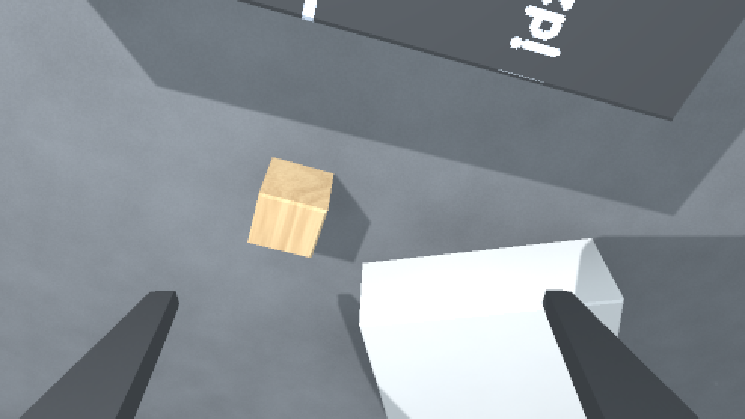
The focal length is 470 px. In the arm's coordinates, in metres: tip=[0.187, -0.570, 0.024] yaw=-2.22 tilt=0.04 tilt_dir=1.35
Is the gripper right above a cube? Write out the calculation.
Cube: at (291, 207)
Where the gripper would land: (369, 163)
Error right in the picture ~ -0.025 m
Error up in the picture ~ -0.002 m
Picture right, in the arm's axes = (cos(yaw), sin(yaw)) = (cos(-2.22), sin(-2.22)) = (-0.605, -0.797)
Picture up, in the arm's axes = (-sin(yaw), cos(yaw)) = (0.797, -0.605)
Move = error right * picture right + error up * picture up = -0.025 * (-0.605, -0.797) + (-0.002) * (0.797, -0.605) = (0.014, 0.021) m
Target = tip + move = (0.187, -0.570) + (0.014, 0.021) = (0.201, -0.549) m
Length of the move = sqrt(0.014**2 + 0.021**2) = 0.025 m
Lined up (within 0.02 m)? 0.025 >= 0.02, so no
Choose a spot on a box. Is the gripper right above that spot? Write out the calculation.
Box: at (481, 356)
Where the gripper would land: (369, 163)
Error right in the picture ~ 0.045 m
Error up in the picture ~ -0.066 m
Picture right, in the arm's axes = (cos(yaw), sin(yaw)) = (cos(-2.22), sin(-2.22)) = (-0.605, -0.797)
Picture up, in the arm's axes = (-sin(yaw), cos(yaw)) = (0.797, -0.605)
Move = error right * picture right + error up * picture up = 0.045 * (-0.605, -0.797) + (-0.066) * (0.797, -0.605) = (-0.080, 0.004) m
Target = tip + move = (0.187, -0.570) + (-0.080, 0.004) = (0.107, -0.566) m
Length of the move = sqrt((-0.080)**2 + 0.004**2) = 0.080 m
Lined up (within 0.02 m)? 0.080 >= 0.02, so no
